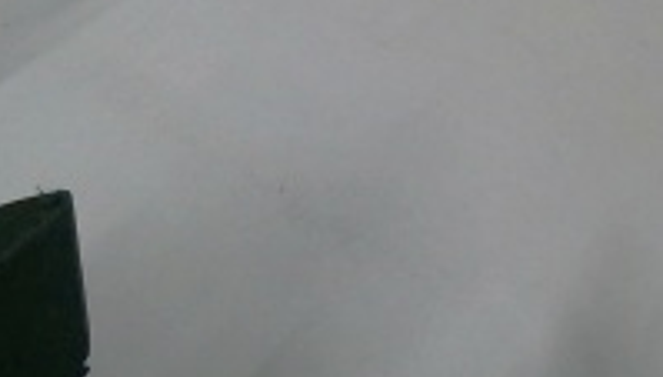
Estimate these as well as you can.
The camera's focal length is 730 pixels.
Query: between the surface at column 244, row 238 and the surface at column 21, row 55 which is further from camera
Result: The surface at column 21, row 55
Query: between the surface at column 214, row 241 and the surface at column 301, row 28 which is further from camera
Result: The surface at column 301, row 28
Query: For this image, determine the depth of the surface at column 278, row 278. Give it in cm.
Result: About 14.1 centimetres
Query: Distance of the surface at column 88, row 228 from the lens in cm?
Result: About 14.5 centimetres
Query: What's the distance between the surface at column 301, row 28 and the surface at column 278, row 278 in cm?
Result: About 7.1 centimetres
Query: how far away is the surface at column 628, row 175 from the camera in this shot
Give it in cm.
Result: About 16.0 centimetres
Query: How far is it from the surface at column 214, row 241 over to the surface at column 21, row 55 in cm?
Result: About 7.0 centimetres
